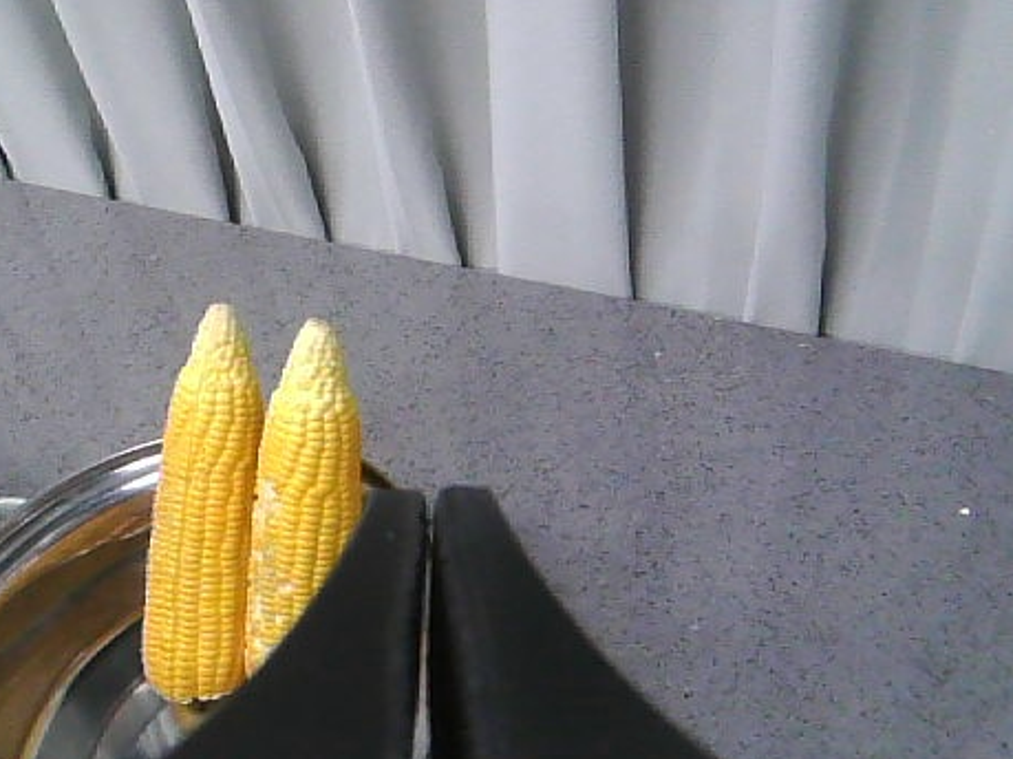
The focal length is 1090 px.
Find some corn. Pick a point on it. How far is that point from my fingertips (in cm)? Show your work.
Where the fingertips would meet: at (432, 570), depth ≈ 12.0 cm
Corn: at (199, 546), depth ≈ 48.0 cm
Ahead = object depth - fingertip depth = 48.0 - 12.0 = 36.0 cm
Right of the fingertips ≈ -10.2 cm
Down from the fingertips ≈ 7.9 cm
Straight-line distance = √(ahead² + right² + down²) = √(36.0² + (-10.2)² + 7.9²) = 38.2 cm
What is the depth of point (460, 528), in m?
0.104
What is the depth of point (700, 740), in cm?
52.3
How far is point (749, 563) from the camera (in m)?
0.597
